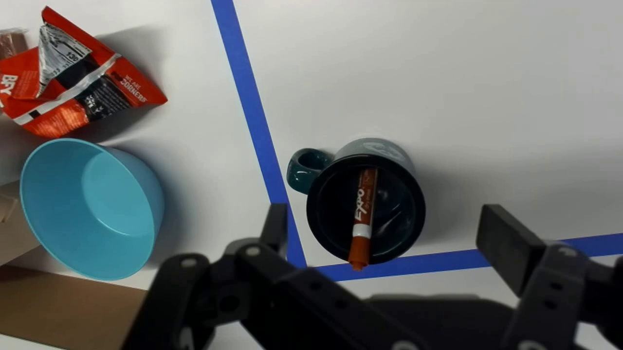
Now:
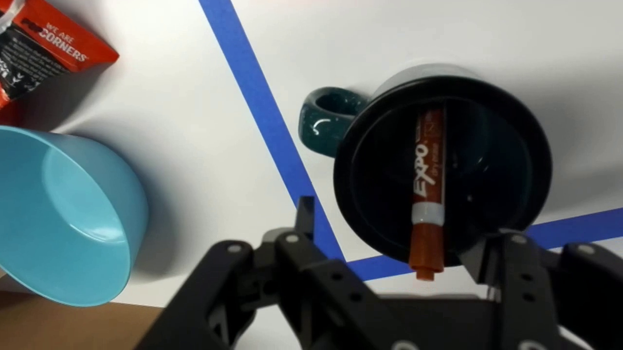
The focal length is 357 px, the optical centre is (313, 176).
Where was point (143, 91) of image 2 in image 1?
[180, 126]
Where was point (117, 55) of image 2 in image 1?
[166, 100]
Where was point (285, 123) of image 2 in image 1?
[278, 163]
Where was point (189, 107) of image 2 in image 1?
[211, 142]
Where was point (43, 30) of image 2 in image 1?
[123, 79]
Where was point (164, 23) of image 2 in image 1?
[205, 85]
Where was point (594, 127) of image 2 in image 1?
[472, 192]
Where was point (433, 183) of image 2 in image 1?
[365, 212]
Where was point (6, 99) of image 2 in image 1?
[86, 121]
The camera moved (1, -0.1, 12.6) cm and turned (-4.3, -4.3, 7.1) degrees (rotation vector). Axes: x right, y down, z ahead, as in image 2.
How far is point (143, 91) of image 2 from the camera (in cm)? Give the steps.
Match in image 1: (180, 126)
Lens distortion: small
Without the rotation = (180, 126) rotated by (4.3, 4.3, -7.1) degrees = (202, 115)
Disparity in x = 202 - 143 = 59 px
Pixels from centre = 202 - 313 = -111 px
Depth = (focal length * move right - pixels from centre * move ahead) / disparity = (357 * 1 - (-111) * 12.6) / 59 = (357 - (-1398.6)) / 59 = 1755.6 / 59 = 29.8 cm
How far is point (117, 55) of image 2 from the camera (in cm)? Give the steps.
Match in image 1: (166, 100)
Lens distortion: small
Without the rotation = (166, 100) rotated by (4.3, 4.3, -7.1) degrees = (185, 91)
Disparity in x = 185 - 117 = 68 px
Pixels from centre = 185 - 313 = -128 px
Depth = (focal length * move right - pixels from centre * move ahead) / disparity = (357 * 1 - (-128) * 12.6) / 68 = (357 - (-1612.8)) / 68 = 1969.8 / 68 = 29.0 cm
